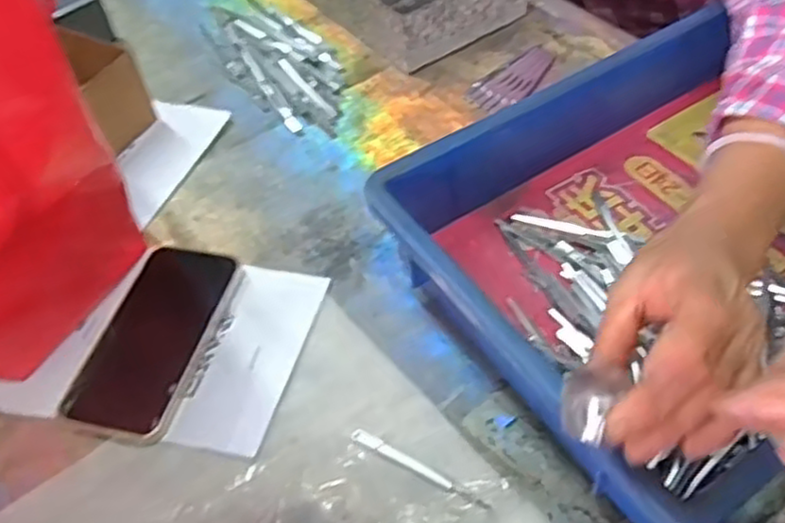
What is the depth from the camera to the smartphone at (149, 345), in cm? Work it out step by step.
Edge pixels: (204, 251), (104, 436)
Real size across the view ≈ 14.7 cm
Size in the image = √((204 - 104)² + (436 - 251)²) = 210 px
Focal length ≈ 720 px
Distance from the camera = focal length · real size / size in the image = 720 · 14.7 / 210 = 50.4 cm
